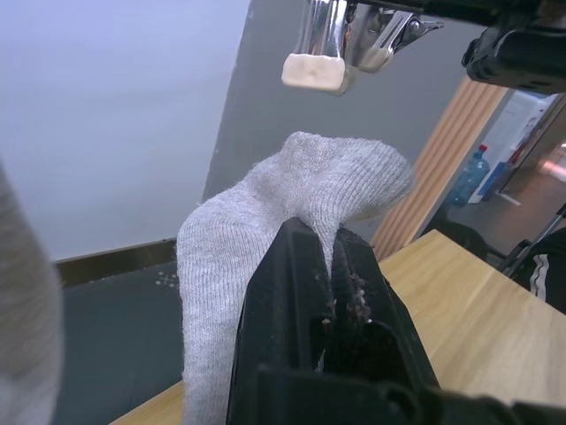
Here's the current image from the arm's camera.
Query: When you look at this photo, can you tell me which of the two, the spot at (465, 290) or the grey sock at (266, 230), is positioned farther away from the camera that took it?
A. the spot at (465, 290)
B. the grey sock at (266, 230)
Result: A
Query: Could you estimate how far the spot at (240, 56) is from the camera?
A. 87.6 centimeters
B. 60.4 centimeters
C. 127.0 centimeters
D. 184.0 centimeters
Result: A
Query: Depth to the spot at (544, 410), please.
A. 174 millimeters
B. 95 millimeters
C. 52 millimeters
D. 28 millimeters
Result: C
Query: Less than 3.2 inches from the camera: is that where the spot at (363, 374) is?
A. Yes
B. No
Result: A
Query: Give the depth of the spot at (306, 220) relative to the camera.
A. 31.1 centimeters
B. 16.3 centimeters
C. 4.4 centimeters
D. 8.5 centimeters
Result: D
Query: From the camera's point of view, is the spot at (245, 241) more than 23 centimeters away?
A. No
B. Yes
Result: A
